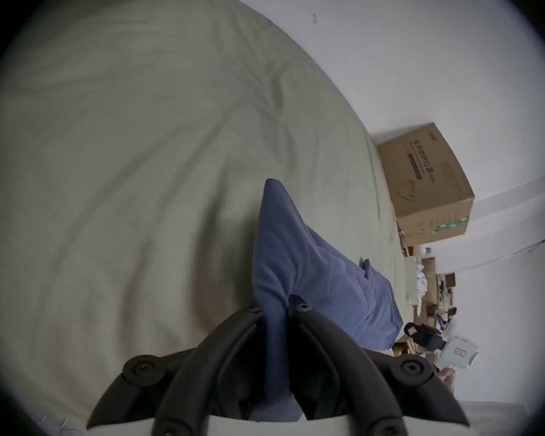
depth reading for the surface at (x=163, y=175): 0.12 m
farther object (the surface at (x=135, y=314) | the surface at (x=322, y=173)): The surface at (x=322, y=173)
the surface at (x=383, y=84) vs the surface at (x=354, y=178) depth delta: 0.28 m
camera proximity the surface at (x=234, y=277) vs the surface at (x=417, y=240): The surface at (x=234, y=277)
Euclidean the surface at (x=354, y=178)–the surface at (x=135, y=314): 0.49 m
